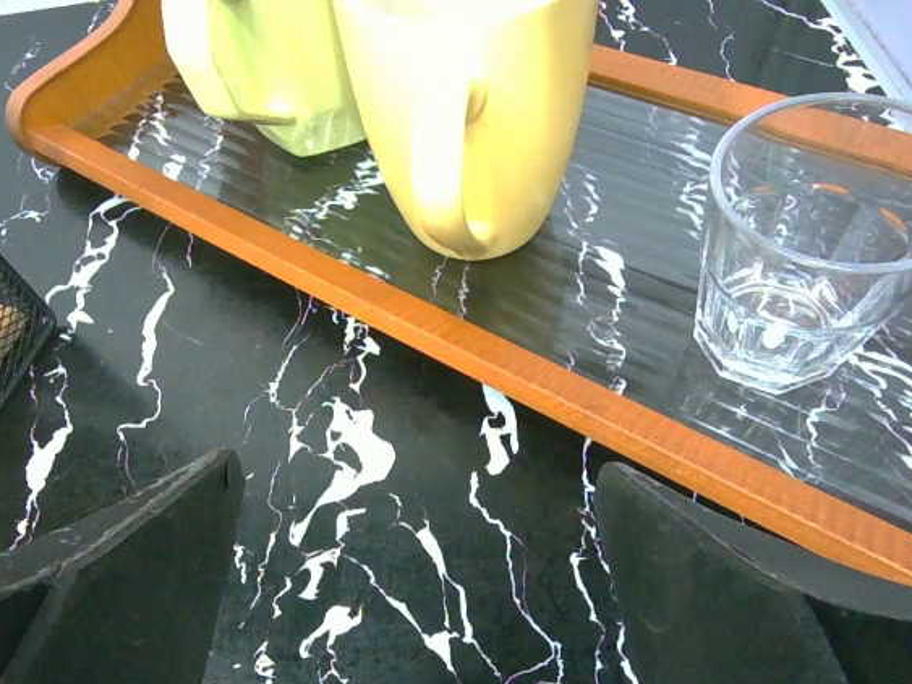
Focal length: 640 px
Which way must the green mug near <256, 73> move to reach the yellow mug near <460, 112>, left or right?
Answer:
right
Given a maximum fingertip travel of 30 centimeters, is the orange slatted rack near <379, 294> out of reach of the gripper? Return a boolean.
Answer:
false
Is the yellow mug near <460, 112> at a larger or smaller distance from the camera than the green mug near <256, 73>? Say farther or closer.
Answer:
closer
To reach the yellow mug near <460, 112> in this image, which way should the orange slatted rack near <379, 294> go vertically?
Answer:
up
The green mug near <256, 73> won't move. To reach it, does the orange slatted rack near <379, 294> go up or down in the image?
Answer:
up
